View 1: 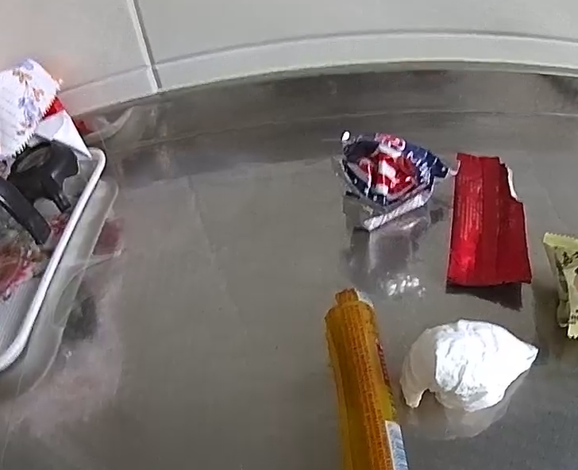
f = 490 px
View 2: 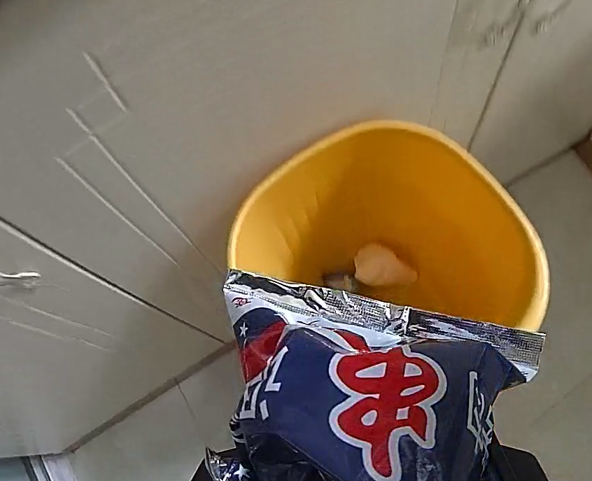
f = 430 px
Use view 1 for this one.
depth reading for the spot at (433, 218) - 0.348 m
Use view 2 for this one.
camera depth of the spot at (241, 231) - 0.334 m
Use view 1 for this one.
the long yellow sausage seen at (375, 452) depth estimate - 0.203 m
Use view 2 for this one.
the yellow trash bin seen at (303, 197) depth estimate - 0.384 m
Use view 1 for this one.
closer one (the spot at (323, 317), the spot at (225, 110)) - the spot at (323, 317)
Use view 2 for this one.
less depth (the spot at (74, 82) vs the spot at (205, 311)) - the spot at (74, 82)
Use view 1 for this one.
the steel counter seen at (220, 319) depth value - 0.309 m
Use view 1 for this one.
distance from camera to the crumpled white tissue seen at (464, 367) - 0.214 m
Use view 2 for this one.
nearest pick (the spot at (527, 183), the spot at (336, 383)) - the spot at (336, 383)
